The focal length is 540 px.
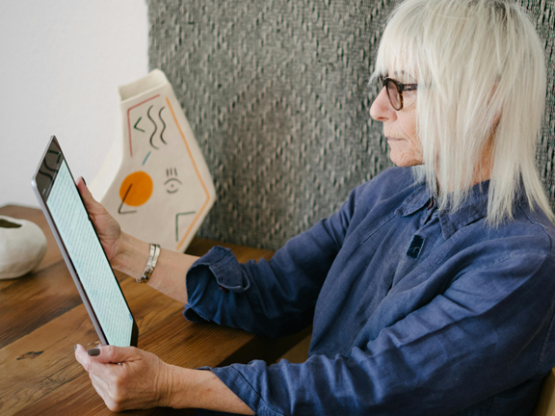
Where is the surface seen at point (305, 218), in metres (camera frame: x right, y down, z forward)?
(0.07, 0.03, 1.35)

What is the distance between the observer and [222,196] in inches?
58.4

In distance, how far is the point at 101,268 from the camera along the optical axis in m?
0.83

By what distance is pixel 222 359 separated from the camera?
0.94 metres

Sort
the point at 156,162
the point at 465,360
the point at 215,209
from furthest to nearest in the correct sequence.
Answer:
1. the point at 215,209
2. the point at 156,162
3. the point at 465,360

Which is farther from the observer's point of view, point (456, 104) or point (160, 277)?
point (160, 277)

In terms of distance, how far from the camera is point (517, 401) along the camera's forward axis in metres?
0.77

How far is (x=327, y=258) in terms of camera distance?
1.08 metres

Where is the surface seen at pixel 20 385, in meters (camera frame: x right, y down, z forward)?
(-0.40, 0.28, 0.85)

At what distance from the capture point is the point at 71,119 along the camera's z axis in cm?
172

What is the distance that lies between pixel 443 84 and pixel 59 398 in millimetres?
739

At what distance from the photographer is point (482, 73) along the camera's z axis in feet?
2.49

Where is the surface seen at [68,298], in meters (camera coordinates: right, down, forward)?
(-0.43, 0.19, 1.14)

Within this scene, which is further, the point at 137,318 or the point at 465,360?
the point at 137,318

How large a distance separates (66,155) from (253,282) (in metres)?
1.02

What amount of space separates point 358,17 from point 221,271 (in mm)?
621

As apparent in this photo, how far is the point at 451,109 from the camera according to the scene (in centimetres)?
78

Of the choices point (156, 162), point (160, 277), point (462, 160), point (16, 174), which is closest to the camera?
point (462, 160)

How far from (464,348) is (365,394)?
0.47ft

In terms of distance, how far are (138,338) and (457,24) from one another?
0.75 metres

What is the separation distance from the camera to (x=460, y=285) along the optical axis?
721 millimetres

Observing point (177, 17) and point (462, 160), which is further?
point (177, 17)

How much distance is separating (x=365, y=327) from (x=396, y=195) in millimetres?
263
